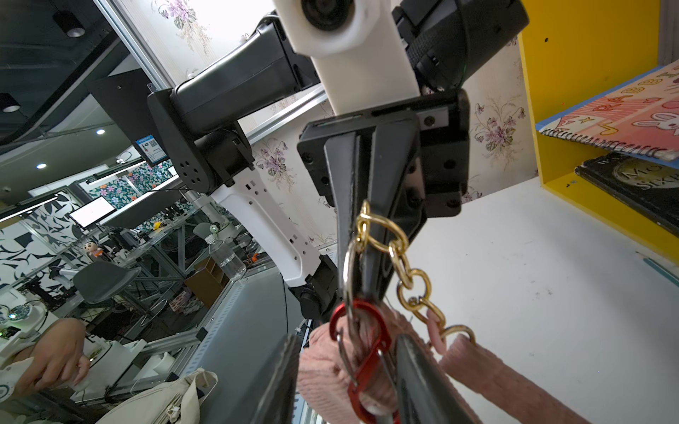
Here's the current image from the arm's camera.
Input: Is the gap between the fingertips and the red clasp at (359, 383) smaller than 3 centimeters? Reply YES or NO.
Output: YES.
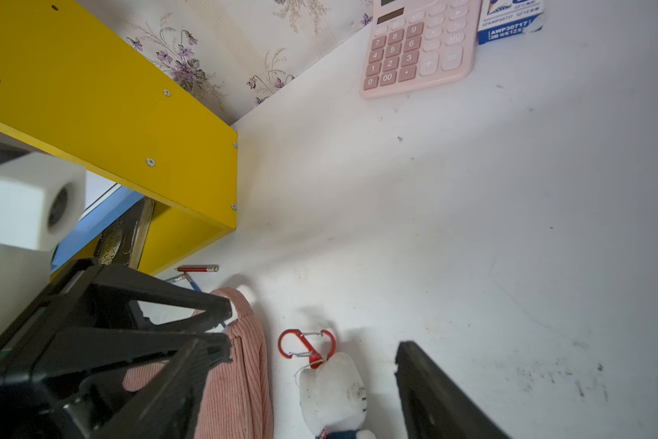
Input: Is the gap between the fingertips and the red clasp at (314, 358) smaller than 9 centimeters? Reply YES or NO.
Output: NO.
